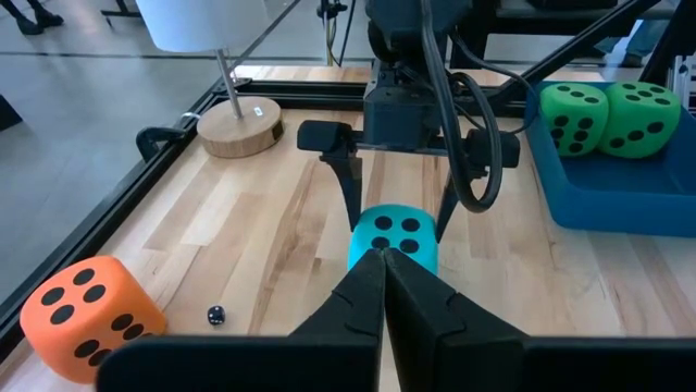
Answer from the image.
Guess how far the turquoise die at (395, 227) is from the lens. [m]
0.330 m from the camera.
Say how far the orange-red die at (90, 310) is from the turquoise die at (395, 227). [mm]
I'd say 265 mm.
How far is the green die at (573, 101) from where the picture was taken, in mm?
Roughly 464 mm from the viewpoint.
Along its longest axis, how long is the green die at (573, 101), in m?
0.102 m.
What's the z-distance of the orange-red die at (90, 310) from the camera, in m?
Approximately 0.283 m.
